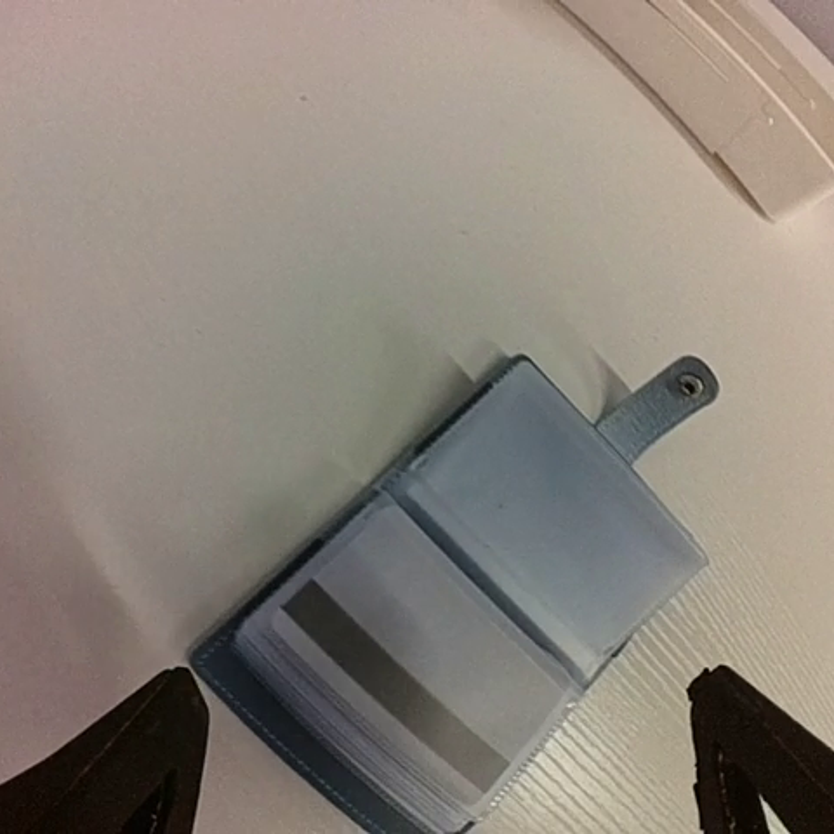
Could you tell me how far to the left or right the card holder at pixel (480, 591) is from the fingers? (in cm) Roughly 1.1 centimetres to the right for the card holder at pixel (480, 591).
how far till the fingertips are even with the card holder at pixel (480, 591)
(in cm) Around 7.7 centimetres to go.
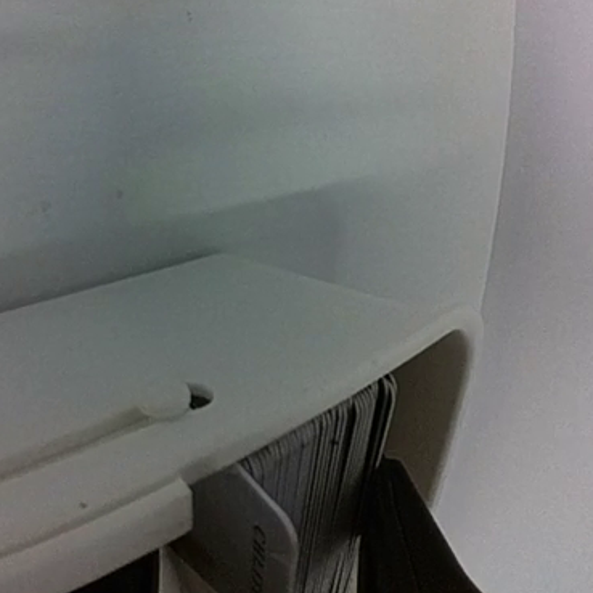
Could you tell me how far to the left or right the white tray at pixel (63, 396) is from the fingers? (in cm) Roughly 2.3 centimetres to the left for the white tray at pixel (63, 396).
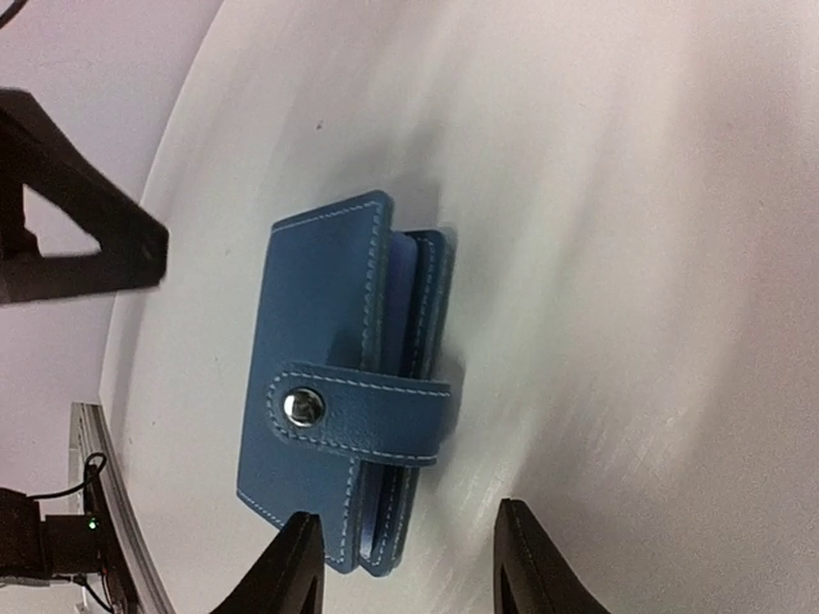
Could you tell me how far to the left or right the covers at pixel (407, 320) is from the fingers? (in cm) Roughly 0.3 centimetres to the right for the covers at pixel (407, 320).
